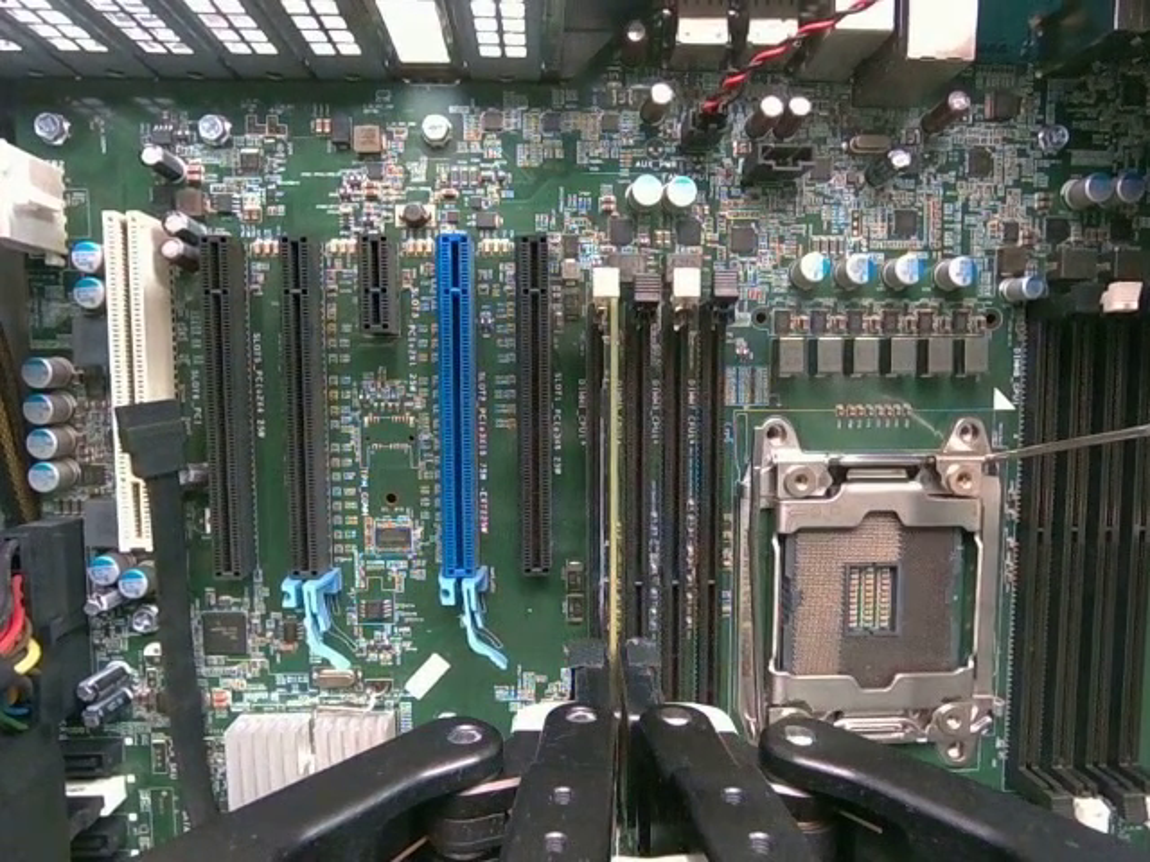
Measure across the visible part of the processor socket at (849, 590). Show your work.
Physical size ≈ 7.6 cm
Endpoints: (739, 590), (998, 590)
Apparent size = 998 - 739 = 259 px
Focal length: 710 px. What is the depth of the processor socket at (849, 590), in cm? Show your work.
Distance from the camera = focal length × physical size / apparent size = 710 × 7.6 / 259 = 20.8 cm
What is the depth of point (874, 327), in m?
0.198
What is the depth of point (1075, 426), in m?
0.202
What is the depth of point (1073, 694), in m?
0.207
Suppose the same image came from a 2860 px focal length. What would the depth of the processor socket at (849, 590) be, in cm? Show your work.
Distance from the camera = focal length × physical size / apparent size = 2860 × 7.6 / 259 = 83.9 cm
